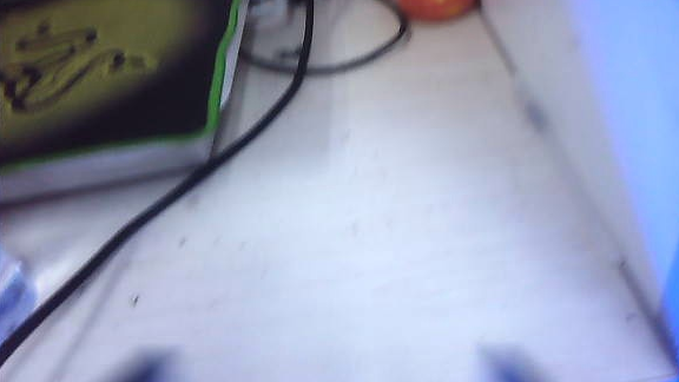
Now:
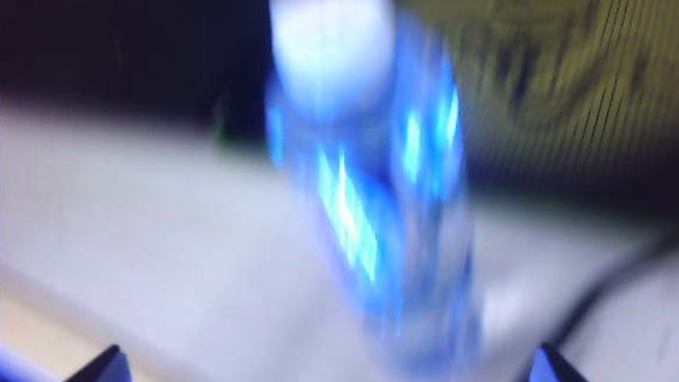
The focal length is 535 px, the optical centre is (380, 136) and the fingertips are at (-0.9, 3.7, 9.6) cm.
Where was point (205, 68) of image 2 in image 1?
out of view
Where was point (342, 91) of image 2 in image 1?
out of view
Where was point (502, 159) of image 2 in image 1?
[3, 142]
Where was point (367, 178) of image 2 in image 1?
out of view
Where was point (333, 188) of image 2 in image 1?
out of view
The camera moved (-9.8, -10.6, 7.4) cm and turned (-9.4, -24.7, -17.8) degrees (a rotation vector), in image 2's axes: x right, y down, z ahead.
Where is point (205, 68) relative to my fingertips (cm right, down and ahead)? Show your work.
Same point in image 1: out of view, so can't triangulate
Depth: about 30.9 cm
Right of the camera = (x - centre x) * depth / focal length = (205 - 380) * 30.9 / 535 = -10.1 cm
Down from the camera = (y - centre y) * depth / focal length = (68 - 136) * 30.9 / 535 = -3.9 cm
From the fingertips = (right, down, depth) - fingertips = (-10.1, -3.9, 30.9) - (-0.9, 3.7, 9.6) = (-9.2, -7.6, 21.3) cm
Between the fingers? no
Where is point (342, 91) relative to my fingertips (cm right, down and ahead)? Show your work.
Same point in image 1: out of view, so can't triangulate
Depth: about 15.5 cm
Right of the camera = (x - centre x) * depth / focal length = (342 - 380) * 15.5 / 535 = -1.1 cm
Down from the camera = (y - centre y) * depth / focal length = (91 - 136) * 15.5 / 535 = -1.3 cm
From the fingertips = (right, down, depth) - fingertips = (-1.1, -1.3, 15.5) - (-0.9, 3.7, 9.6) = (-0.2, -5.0, 5.9) cm
Between the fingers? no
